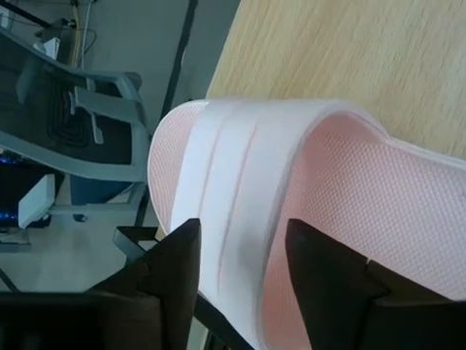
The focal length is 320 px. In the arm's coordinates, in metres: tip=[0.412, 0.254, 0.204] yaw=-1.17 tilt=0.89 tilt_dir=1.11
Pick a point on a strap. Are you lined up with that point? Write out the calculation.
Strap: at (238, 175)
Where the gripper would land if lowered vertically: (246, 233)
Error right in the image ≈ -0.003 m
Error up in the image ≈ 0.022 m
Image right, in the arm's axes = (cos(yaw), sin(yaw)) = (cos(-1.17), sin(-1.17)) = (0.390, -0.921)
Image up, in the arm's axes = (-sin(yaw), cos(yaw)) = (0.921, 0.390)
Move = error right * image right + error up * image up = -0.003 * (0.390, -0.921) + 0.022 * (0.921, 0.390) = (0.019, 0.011) m
Target = tip + move = (0.412, 0.254) + (0.019, 0.011) = (0.431, 0.265) m
Length of the move = sqrt(0.019^2 + 0.011^2) = 0.022 m
Lined up (within 0.02 m)? 0.022 >= 0.02, so no
